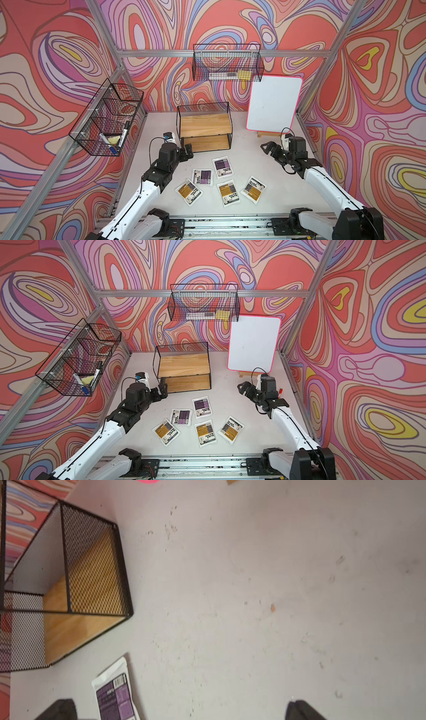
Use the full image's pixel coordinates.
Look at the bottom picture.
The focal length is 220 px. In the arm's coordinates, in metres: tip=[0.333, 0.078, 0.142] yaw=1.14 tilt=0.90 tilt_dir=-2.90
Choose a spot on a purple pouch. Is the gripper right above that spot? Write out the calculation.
Purple pouch: at (121, 718)
Where the gripper would land: (278, 672)
Gap right in the picture ~ -0.216 m
Gap up in the picture ~ -0.078 m
Picture right, in the arm's axes = (cos(yaw), sin(yaw)) = (cos(1.14), sin(1.14)) = (0.418, 0.909)
Picture up, in the arm's axes = (-sin(yaw), cos(yaw)) = (-0.909, 0.418)
Move = gap right * picture right + gap up * picture up = -0.216 * (0.418, 0.909) + (-0.078) * (-0.909, 0.418) = (-0.019, -0.229) m
Target = tip + move = (0.333, 0.078) + (-0.019, -0.229) = (0.314, -0.151) m
Distance to move = sqrt((-0.019)**2 + (-0.229)**2) = 0.230 m
Lined up (within 0.02 m)? 0.230 >= 0.02, so no
